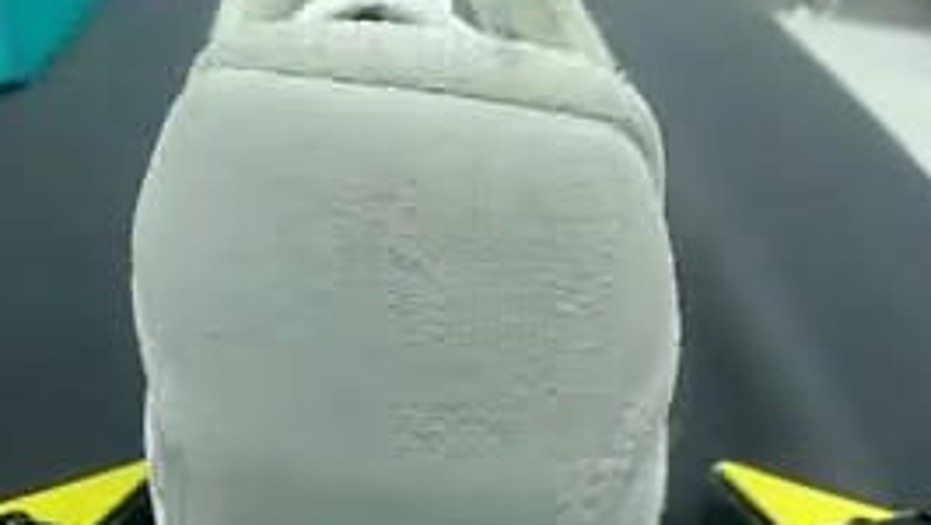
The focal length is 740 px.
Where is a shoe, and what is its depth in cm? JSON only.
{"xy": [404, 264], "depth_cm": 5.7}
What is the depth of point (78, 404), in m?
0.164
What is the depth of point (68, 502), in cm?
8.4
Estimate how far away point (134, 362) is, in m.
0.178
